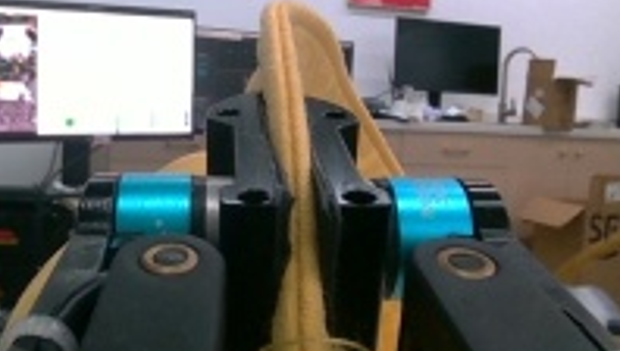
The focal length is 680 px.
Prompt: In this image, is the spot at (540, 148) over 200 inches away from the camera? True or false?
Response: False

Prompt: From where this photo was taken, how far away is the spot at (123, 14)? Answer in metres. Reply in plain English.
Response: Along the camera's viewing axis, the spot at (123, 14) is 1.753 metres out.

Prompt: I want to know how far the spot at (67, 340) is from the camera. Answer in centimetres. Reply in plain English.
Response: Seen from the camera, the spot at (67, 340) lies at a depth of 6.5 centimetres.

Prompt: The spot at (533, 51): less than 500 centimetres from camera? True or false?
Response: True

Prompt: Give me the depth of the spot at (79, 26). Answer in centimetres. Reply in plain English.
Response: Along the camera's viewing axis, the spot at (79, 26) is 169.1 centimetres out.

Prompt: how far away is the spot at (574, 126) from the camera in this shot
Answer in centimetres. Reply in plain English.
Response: The spot at (574, 126) is at a depth of 355.9 centimetres.

